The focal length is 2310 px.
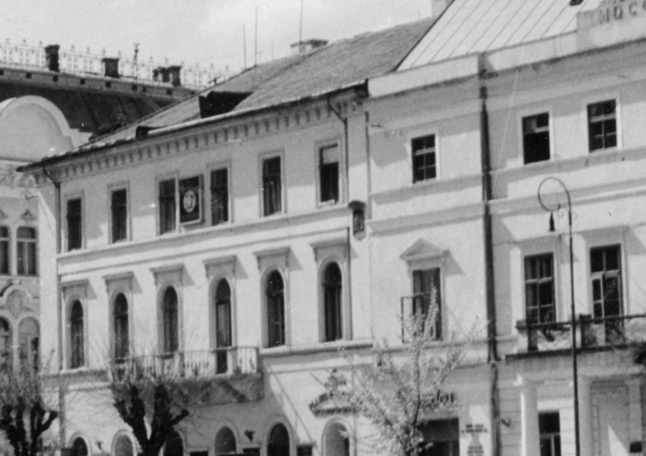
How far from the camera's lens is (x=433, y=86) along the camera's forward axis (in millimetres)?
58169

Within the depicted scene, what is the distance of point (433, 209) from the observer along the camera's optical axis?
2300 inches

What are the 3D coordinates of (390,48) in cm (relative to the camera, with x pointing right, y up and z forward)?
(186, 494, 6362)

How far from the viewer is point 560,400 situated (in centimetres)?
5436

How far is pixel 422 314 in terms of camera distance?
5851 cm

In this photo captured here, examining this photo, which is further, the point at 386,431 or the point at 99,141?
the point at 99,141

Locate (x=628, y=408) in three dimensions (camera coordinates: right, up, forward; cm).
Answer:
(691, -408, 5296)

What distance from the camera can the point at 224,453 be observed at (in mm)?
61455

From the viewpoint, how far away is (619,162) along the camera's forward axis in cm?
5371

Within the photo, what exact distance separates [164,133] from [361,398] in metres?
12.5

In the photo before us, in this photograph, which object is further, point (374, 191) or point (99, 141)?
point (99, 141)

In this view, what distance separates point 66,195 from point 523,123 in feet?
65.1

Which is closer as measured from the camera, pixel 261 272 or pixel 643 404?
pixel 643 404

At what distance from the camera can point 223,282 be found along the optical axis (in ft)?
213

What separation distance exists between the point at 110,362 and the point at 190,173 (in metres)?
5.86

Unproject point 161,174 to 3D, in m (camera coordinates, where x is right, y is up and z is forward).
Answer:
(-4.69, 1.56, 67.21)

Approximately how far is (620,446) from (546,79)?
29.5 ft

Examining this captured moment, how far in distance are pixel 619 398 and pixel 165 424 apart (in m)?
12.5

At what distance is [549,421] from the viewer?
5483 cm

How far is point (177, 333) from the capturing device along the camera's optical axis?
6655 cm

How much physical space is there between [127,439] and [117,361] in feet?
8.95
